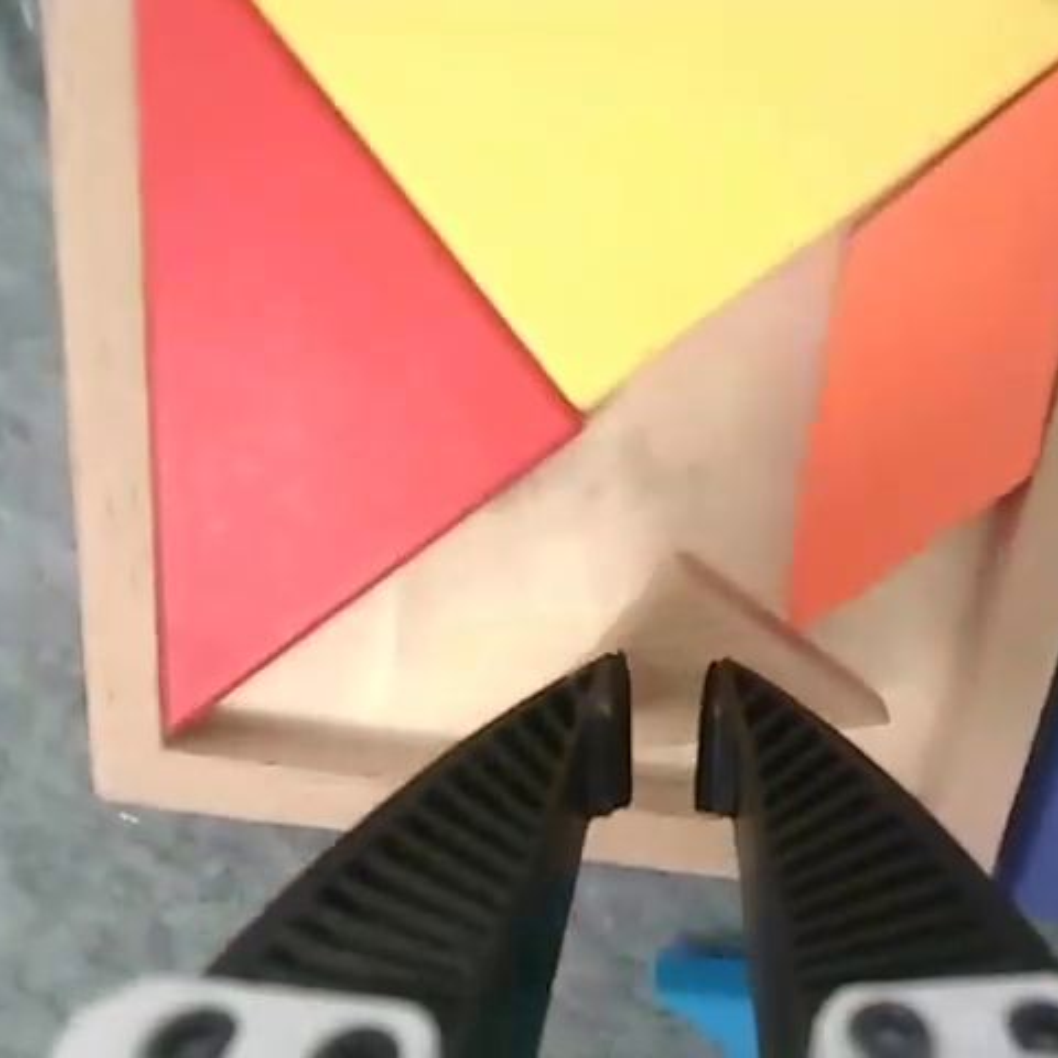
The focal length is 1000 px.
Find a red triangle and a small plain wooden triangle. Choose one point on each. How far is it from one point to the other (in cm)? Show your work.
Red triangle: at (292, 373), depth ~ 11.5 cm
Small plain wooden triangle: at (754, 638), depth ~ 13.1 cm
Gap across the image ~ 6.3 cm
Depth gap = 13.1 - 11.5 = 1.6 cm
Total distance = sqrt(gap across the image**2 + depth gap**2) = sqrt(6.3**2 + 1.6**2) = 6.5 cm
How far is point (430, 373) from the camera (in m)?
0.114
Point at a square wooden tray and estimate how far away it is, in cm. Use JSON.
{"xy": [104, 662], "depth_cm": 12.9}
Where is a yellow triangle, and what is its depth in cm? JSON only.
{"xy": [644, 155], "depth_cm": 10.5}
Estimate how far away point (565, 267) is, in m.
0.110
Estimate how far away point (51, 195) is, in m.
0.116
